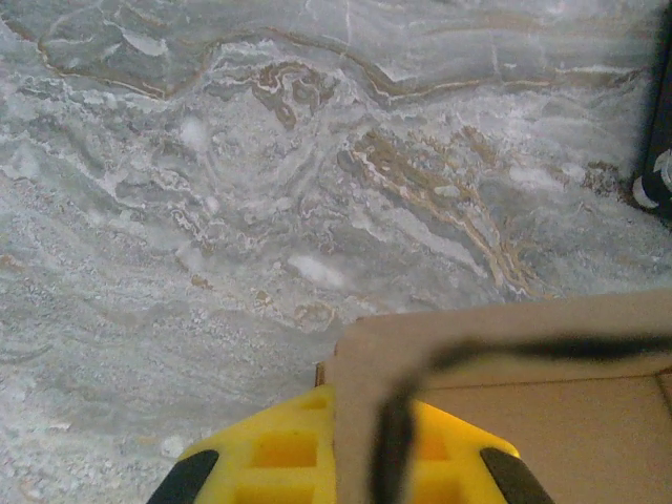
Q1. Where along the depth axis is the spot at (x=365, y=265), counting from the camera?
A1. Maybe 23.9 cm.

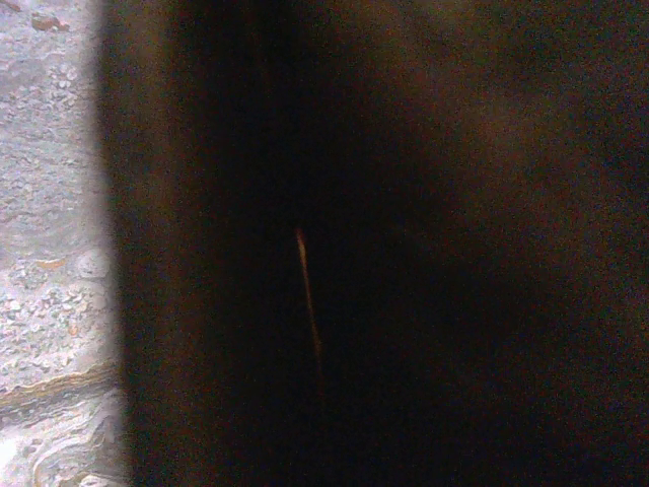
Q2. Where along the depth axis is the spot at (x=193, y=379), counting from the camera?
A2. Maybe 13.7 cm.

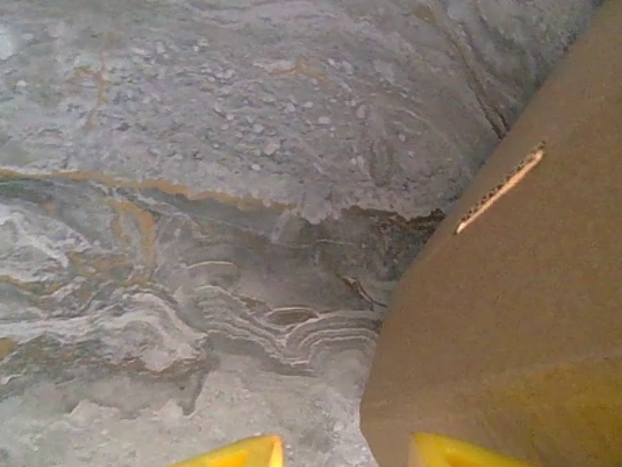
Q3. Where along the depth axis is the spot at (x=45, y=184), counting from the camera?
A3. Maybe 15.2 cm.

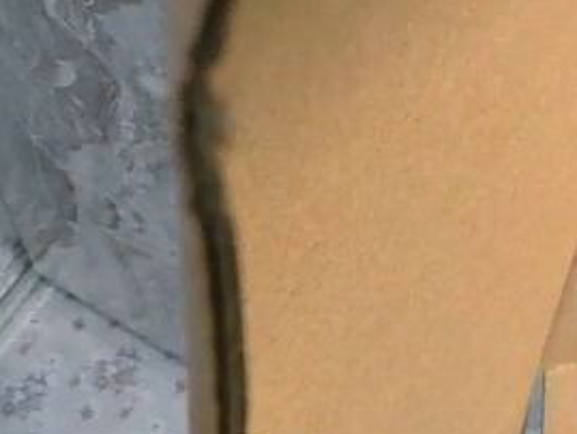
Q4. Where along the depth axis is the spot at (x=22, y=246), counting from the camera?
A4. Maybe 76.8 cm.

